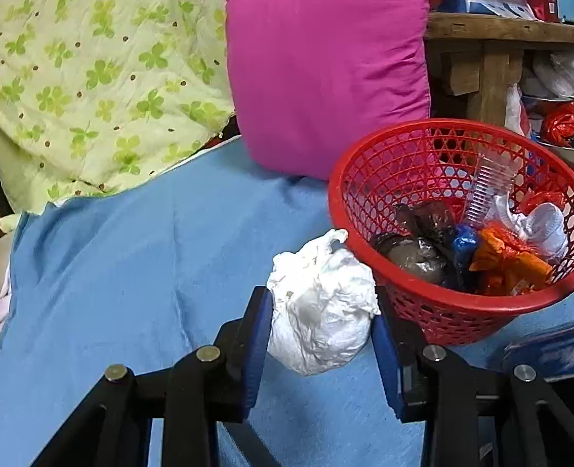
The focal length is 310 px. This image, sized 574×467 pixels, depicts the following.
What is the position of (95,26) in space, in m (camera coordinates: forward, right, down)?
(0.707, -0.657, -0.659)

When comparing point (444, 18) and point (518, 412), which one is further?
point (444, 18)

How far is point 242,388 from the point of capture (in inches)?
2.89

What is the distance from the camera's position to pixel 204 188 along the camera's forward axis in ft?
2.024

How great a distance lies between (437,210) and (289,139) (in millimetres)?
267

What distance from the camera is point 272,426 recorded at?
244 mm

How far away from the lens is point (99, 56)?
29.99 inches

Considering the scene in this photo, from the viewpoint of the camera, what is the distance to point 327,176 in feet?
1.533

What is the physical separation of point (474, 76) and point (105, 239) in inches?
31.54

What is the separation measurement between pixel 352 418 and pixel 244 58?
1.608ft

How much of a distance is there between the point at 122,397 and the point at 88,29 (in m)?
1.138

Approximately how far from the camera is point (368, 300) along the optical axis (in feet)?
0.352

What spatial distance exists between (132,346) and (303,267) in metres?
0.329

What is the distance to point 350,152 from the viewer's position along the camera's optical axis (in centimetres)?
28.1

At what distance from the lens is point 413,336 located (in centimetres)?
8.6

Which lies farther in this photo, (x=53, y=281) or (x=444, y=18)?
(x=53, y=281)

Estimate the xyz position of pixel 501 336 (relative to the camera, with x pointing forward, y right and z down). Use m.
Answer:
(0.245, 0.212, 0.108)

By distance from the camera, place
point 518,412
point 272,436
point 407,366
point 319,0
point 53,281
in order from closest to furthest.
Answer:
point 518,412
point 407,366
point 272,436
point 319,0
point 53,281

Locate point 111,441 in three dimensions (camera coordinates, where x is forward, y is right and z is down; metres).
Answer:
(0.048, -0.039, 0.045)

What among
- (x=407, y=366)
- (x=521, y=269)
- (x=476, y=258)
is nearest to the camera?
(x=407, y=366)

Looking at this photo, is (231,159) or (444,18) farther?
(231,159)

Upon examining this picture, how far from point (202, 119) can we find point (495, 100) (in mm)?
786

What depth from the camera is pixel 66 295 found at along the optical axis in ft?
1.543
